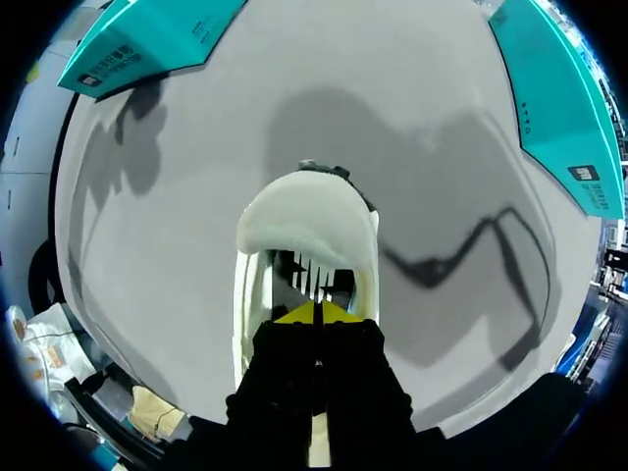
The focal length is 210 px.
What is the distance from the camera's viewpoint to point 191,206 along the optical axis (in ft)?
0.60

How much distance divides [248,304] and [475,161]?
9.37 inches

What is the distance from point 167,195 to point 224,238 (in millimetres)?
90

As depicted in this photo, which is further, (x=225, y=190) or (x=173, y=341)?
(x=173, y=341)

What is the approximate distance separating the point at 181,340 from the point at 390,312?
264 mm

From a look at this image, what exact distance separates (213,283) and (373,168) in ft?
0.63

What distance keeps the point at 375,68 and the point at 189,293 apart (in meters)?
0.31

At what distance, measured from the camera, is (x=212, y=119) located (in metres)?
0.17

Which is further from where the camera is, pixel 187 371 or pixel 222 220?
pixel 187 371

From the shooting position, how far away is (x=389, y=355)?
0.19m

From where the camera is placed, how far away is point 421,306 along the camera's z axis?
0.595 ft

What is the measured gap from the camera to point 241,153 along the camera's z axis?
17.7 centimetres

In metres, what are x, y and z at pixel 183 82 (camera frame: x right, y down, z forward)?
(-0.168, -0.179, 0.172)

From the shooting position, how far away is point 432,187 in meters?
0.17

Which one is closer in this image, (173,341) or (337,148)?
(337,148)

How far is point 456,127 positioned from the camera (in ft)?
0.53

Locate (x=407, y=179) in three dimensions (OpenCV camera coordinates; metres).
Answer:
(0.080, -0.042, 0.171)

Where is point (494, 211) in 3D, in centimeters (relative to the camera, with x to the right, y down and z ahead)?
(19.1, -1.6, 16.7)

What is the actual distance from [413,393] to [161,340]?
366 mm

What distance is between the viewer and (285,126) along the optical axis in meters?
0.17

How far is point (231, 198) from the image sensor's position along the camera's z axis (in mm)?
181
